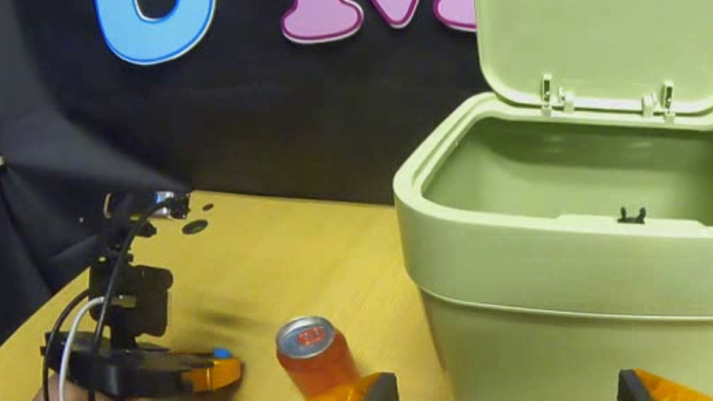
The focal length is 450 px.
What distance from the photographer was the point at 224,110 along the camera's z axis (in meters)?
0.725

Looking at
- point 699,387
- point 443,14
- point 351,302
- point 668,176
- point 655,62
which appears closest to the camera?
point 699,387

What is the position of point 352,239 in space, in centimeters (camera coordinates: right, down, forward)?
(-0.8, 7.1, 71.5)

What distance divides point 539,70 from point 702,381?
26.3 cm

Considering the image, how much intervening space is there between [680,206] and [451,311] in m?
0.261

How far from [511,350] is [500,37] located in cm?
24.4

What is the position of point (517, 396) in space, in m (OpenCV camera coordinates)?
(0.080, 0.124, 0.209)

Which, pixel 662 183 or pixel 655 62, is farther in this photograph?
pixel 662 183

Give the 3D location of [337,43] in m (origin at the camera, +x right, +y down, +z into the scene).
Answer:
(-0.037, -0.233, 0.555)

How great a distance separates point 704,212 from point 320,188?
2.053ft

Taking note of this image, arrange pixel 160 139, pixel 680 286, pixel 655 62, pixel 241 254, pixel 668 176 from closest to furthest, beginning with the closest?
1. pixel 680 286
2. pixel 655 62
3. pixel 668 176
4. pixel 241 254
5. pixel 160 139

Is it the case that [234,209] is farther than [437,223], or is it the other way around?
[234,209]

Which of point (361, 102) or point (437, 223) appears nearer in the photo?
point (437, 223)

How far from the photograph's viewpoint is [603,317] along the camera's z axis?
15.2 centimetres

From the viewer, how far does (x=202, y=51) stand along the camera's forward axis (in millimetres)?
639

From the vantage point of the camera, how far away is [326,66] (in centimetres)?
58.9

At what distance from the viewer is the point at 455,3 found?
45.7cm

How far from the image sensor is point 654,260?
0.429ft

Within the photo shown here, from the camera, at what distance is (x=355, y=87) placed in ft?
1.965

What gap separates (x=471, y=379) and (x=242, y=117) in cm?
62.7

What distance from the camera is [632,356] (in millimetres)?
159

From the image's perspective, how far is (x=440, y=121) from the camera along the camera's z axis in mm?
589

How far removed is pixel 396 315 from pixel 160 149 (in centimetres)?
64.6
